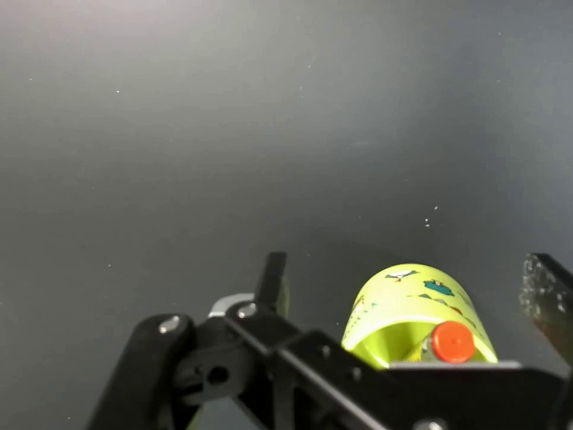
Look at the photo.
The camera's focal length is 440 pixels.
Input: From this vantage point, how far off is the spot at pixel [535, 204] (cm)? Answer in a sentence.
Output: The depth of the spot at pixel [535, 204] is 27 centimeters.
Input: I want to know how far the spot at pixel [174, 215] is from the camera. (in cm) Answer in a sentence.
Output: Measured from the camera, the spot at pixel [174, 215] is 34 centimeters away.
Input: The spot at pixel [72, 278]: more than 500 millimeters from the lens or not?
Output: No
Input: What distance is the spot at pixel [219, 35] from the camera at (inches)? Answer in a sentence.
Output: The distance from the camera to the spot at pixel [219, 35] is 12 inches.
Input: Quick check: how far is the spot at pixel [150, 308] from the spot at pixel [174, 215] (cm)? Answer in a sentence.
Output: The straight-line distance between the spot at pixel [150, 308] and the spot at pixel [174, 215] is 8 centimeters.
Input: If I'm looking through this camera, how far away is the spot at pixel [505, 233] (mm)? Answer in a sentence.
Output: Along the camera's viewing axis, the spot at pixel [505, 233] is 277 millimeters out.
